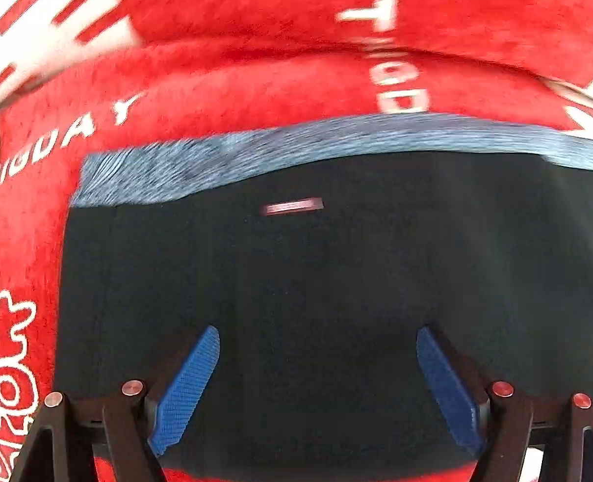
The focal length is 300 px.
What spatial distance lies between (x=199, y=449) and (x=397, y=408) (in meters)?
0.118

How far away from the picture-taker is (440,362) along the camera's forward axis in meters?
0.088

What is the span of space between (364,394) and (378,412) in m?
0.014

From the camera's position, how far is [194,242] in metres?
0.170

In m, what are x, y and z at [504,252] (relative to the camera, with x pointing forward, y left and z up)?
(0.161, -0.133, -0.007)

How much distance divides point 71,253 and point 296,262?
6.26 inches

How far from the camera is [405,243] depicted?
6.60 inches

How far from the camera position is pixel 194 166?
7.07 inches

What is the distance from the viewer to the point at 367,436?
139 millimetres

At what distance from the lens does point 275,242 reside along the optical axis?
169mm

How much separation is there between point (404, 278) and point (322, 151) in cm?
9.0

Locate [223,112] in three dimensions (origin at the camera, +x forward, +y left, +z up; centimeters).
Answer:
(18.4, 4.9, 8.5)

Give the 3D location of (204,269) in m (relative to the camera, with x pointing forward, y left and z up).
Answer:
(0.167, 0.052, -0.016)

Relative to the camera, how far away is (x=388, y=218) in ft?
0.559

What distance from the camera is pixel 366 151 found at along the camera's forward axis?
0.588 ft

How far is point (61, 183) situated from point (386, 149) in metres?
0.240

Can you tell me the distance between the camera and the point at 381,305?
0.524 ft

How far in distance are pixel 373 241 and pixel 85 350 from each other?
20.0 cm
